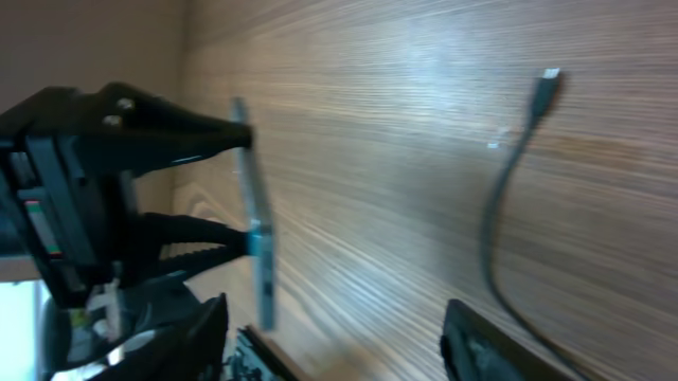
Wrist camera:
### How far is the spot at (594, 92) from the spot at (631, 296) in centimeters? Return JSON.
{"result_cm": 12.9}

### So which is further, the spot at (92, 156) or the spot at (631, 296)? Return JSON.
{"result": "spot at (631, 296)"}

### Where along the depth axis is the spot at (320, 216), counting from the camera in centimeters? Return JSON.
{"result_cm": 42.1}

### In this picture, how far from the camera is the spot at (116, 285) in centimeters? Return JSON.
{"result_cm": 18.5}

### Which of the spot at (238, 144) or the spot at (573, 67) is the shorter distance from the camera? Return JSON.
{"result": "spot at (238, 144)"}

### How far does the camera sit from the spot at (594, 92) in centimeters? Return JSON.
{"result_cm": 21.9}

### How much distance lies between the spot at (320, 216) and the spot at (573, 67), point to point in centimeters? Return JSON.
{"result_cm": 28.7}

